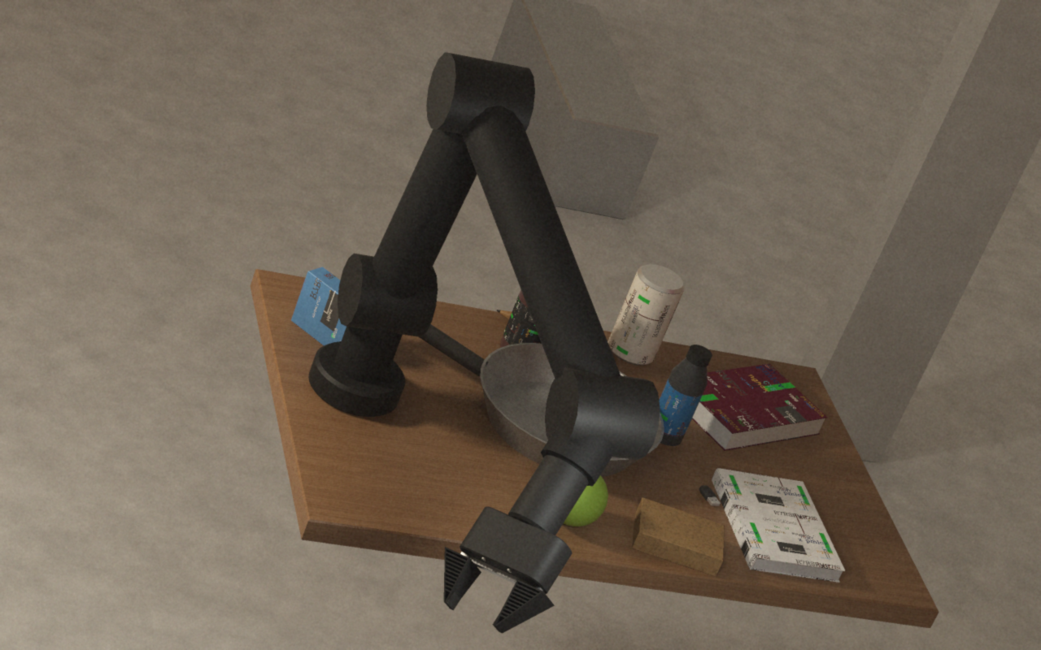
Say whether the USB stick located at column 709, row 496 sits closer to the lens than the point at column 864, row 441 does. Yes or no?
Yes
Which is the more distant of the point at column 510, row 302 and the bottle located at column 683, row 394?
The point at column 510, row 302
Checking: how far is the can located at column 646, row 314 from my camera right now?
3.28 m
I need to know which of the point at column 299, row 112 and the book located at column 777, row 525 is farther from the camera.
The point at column 299, row 112
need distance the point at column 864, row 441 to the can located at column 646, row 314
1.46 m
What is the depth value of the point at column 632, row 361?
3.32 m
